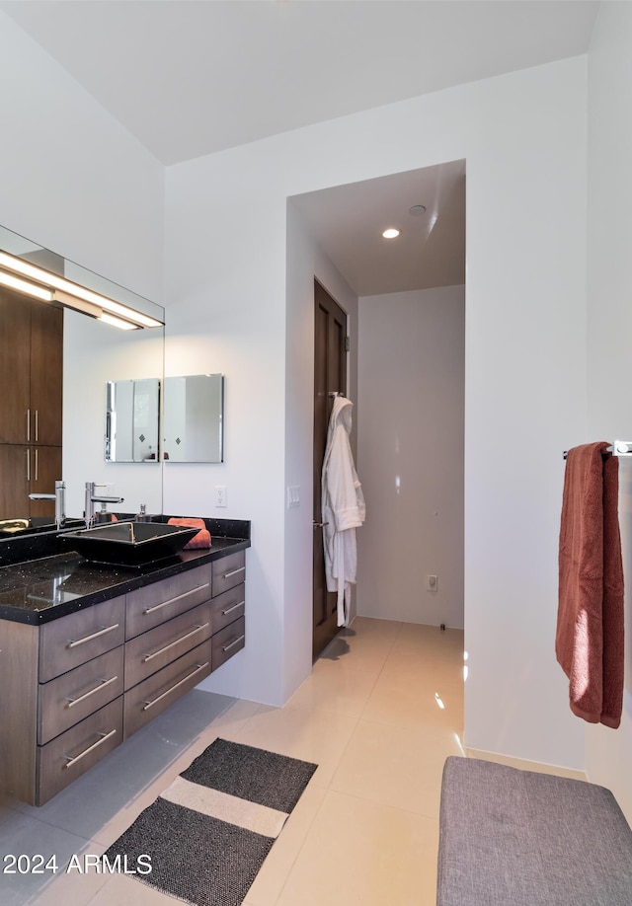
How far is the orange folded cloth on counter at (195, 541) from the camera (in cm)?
214.3
